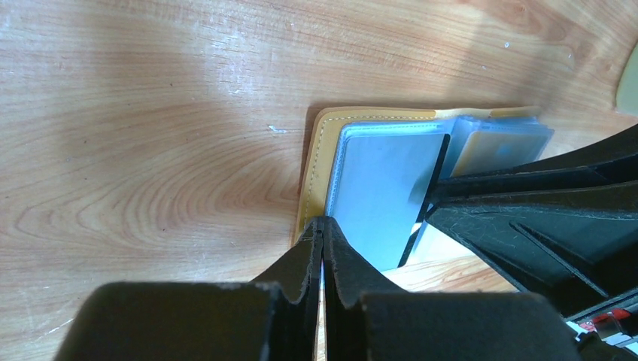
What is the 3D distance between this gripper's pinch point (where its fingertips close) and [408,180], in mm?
47

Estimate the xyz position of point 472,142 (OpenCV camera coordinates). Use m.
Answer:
(0.075, -0.021, 0.164)

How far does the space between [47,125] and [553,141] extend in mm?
295

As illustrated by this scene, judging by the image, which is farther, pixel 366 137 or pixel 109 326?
pixel 366 137

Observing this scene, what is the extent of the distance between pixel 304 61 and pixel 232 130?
0.034 metres

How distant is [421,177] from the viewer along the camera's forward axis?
161 mm

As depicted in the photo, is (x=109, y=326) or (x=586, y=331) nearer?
(x=109, y=326)

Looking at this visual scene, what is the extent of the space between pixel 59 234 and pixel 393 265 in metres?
0.153

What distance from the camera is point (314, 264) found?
0.298 ft

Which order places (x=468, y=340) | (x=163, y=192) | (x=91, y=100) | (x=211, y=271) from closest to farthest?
(x=468, y=340) → (x=91, y=100) → (x=163, y=192) → (x=211, y=271)

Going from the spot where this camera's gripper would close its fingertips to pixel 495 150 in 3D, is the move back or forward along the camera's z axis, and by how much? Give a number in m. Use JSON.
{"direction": "forward", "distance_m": 0.026}

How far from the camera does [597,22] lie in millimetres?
194

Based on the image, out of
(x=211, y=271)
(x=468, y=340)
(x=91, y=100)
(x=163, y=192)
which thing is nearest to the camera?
(x=468, y=340)

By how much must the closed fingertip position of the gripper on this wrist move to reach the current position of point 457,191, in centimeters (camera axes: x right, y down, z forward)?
(6.8, -1.4, 1.3)

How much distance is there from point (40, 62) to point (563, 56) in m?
0.246

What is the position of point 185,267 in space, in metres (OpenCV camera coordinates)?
(-0.055, 0.033, 0.128)

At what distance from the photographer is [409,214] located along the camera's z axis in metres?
0.171

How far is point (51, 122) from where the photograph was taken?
8.3 centimetres

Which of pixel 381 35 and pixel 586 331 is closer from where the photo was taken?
pixel 381 35

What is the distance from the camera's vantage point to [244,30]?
0.315 feet

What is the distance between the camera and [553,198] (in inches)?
5.37

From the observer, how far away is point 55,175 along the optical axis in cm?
9.0

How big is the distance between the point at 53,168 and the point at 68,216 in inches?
0.66

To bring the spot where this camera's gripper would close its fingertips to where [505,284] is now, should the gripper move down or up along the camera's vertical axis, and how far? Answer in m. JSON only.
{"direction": "down", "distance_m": 0.099}

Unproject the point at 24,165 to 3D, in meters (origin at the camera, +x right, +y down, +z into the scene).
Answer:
(-0.079, -0.005, 0.085)

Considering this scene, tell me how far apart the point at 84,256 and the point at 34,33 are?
0.068 metres

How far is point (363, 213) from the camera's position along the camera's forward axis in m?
0.157
